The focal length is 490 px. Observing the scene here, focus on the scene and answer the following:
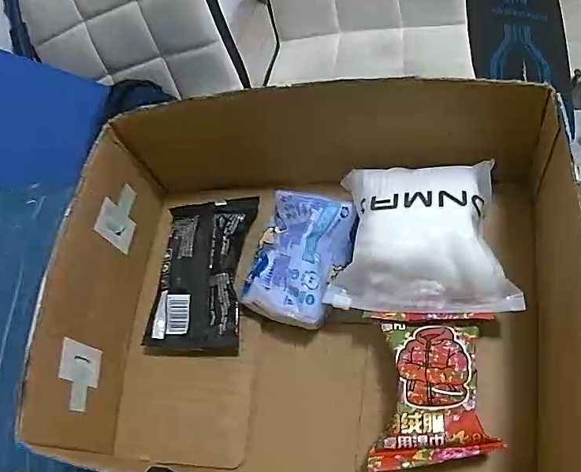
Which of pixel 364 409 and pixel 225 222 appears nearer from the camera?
pixel 364 409

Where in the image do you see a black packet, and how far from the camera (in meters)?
(201, 291), 0.381 meters

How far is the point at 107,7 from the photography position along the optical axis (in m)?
0.824

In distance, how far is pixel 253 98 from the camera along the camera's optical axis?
1.083 ft

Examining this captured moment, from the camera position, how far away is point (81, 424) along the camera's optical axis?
326 millimetres

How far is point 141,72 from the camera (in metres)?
0.941

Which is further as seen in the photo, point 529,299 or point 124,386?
point 124,386

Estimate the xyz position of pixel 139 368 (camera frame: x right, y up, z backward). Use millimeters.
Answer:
(-127, -102, -378)

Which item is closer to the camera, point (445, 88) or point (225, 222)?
point (445, 88)

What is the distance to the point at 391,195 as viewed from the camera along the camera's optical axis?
32.1 cm

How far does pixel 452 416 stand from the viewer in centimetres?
26.3

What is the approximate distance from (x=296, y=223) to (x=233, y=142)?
0.277ft

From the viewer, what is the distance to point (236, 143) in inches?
14.88

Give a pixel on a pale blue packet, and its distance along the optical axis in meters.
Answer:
[299,268], 0.337 meters

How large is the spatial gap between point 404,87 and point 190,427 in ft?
0.929

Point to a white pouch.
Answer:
(430, 244)

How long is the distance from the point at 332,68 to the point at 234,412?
29.48 inches

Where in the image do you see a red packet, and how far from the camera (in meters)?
(437, 398), 0.269 meters

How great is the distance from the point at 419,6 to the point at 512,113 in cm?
70.4

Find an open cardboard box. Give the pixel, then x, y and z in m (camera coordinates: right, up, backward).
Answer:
(571, 288), at (0.151, -0.024, -0.232)

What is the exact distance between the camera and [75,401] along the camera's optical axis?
0.324 meters

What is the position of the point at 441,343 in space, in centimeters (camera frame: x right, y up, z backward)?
(9.6, -6.8, -29.4)
